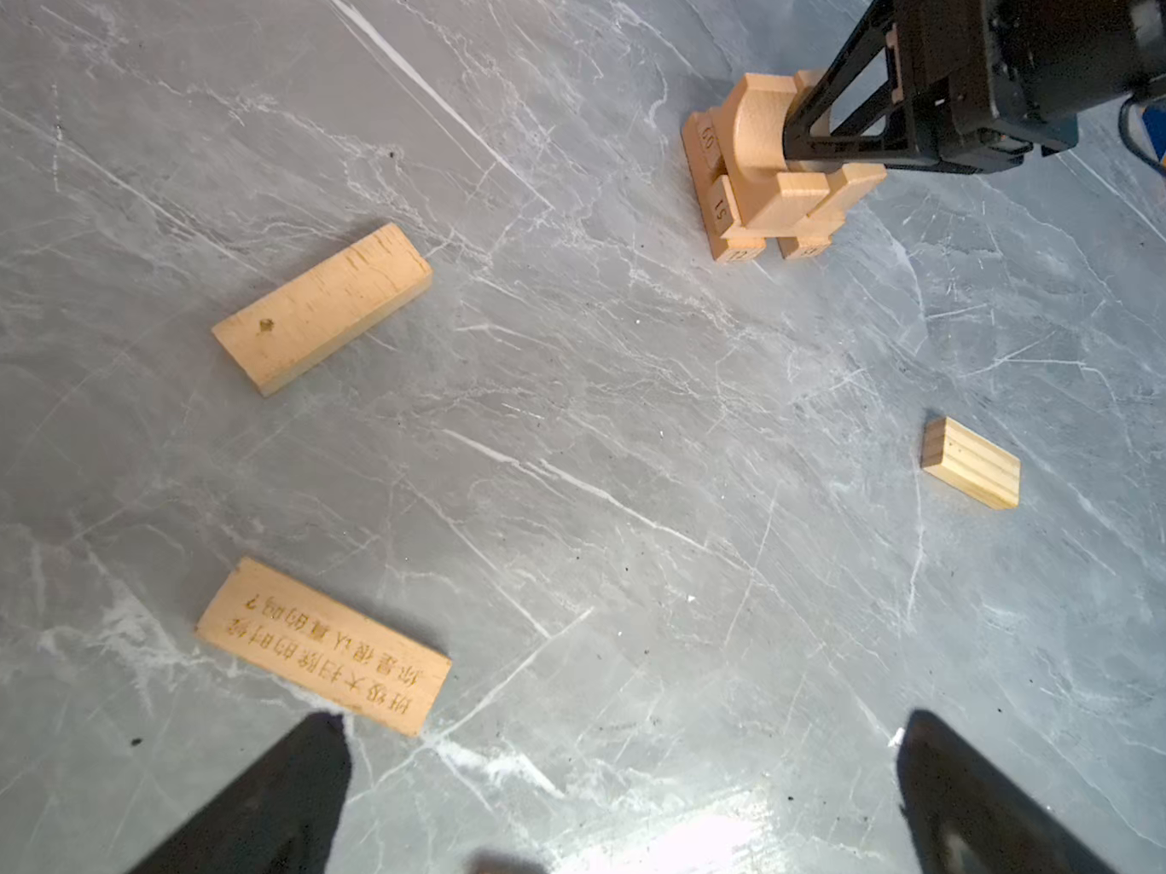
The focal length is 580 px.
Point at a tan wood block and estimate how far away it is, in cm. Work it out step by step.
Pixel: (271, 621)
Endpoints: (216, 594), (433, 702)
Span in the image = √((433 - 216)² + (702 - 594)²) = 242 px
True span ≈ 7.5 cm
Distance from the camera = focal length × true span / span in the image = 580 × 7.5 / 242 = 18.0 cm
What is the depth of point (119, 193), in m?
0.208
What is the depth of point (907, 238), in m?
0.373
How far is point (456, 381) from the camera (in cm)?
23.7
